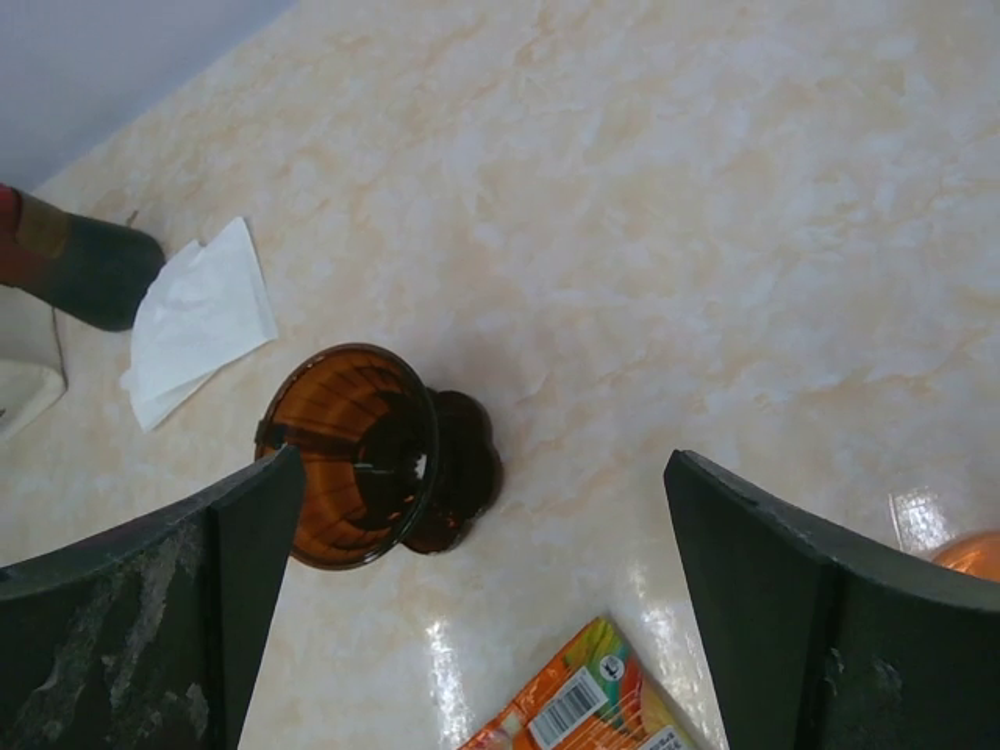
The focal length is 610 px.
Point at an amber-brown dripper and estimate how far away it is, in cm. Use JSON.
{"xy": [400, 460], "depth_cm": 35.8}
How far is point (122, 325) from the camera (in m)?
0.503
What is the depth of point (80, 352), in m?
0.533
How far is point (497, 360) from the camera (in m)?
0.354
